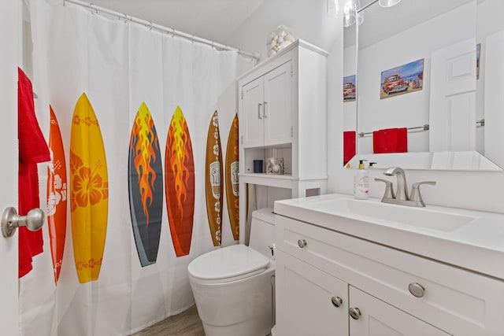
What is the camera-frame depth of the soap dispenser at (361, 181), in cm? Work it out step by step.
Edge pixels: (361, 159), (361, 199)
Actual span across the line of sight ≈ 20.5 cm
Apparent span = 199 − 159 = 40 px
Focal length ≈ 230 px
Distance from the camera = focal length × actual span / apparent span = 230 × 20.5 / 40 = 117.9 cm
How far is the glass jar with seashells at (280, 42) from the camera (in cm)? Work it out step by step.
Edge pixels: (267, 53), (294, 35)
Actual span across the line of sight ≈ 22.8 cm
Apparent span = √((294 − 267)² + (53 − 35)²) = 32 px
Distance from the camera = focal length × actual span / apparent span = 230 × 22.8 / 32 = 163.9 cm
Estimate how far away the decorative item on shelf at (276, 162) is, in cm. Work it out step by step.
Edge pixels: (275, 148), (275, 173)
Actual span across the line of sight ≈ 19.6 cm
Apparent span = 173 − 148 = 25 px
Distance from the camera = focal length × actual span / apparent span = 230 × 19.6 / 25 = 180.3 cm
